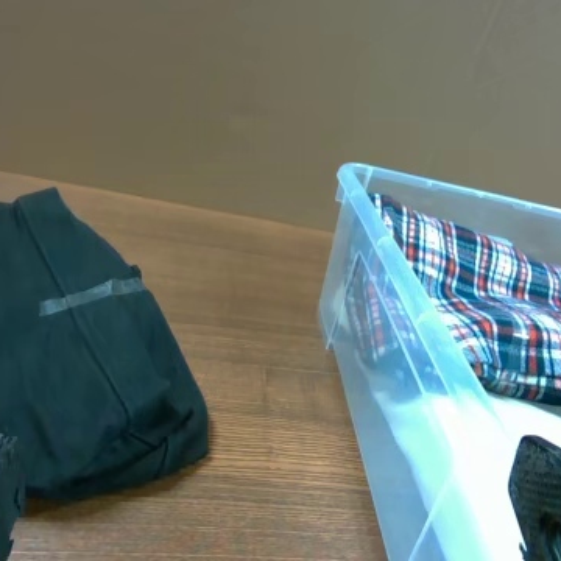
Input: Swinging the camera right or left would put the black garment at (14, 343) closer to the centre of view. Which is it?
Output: left
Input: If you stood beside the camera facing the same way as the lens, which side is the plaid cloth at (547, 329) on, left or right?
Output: right
